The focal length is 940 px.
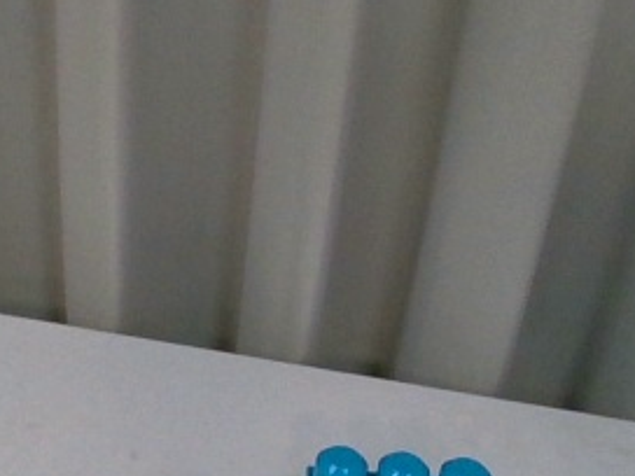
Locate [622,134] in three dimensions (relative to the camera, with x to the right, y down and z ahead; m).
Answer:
(0.198, -0.065, 0.657)

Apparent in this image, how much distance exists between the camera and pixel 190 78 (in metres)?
0.659

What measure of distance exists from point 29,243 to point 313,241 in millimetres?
235

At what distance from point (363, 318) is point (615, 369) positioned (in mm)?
191

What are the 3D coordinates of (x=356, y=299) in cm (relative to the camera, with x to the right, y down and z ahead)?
(2.8, 4.8, 72.3)

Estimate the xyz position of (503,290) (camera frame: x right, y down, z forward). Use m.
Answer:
(0.128, 0.038, 0.672)

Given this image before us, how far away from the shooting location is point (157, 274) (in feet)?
2.341

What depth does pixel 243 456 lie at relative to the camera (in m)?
0.565

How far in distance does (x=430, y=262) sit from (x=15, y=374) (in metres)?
0.304

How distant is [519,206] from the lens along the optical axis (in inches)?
25.42

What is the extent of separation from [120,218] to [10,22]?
0.509ft

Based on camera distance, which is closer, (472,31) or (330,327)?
(472,31)

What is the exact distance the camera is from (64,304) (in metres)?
0.752

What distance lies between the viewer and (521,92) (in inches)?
24.35

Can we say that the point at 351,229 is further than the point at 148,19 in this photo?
Yes

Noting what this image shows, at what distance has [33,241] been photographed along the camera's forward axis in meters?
0.730

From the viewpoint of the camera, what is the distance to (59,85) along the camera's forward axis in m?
0.653

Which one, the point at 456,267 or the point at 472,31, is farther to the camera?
the point at 456,267

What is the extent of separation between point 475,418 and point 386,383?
67mm

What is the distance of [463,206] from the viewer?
25.96 inches

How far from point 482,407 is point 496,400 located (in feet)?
0.059
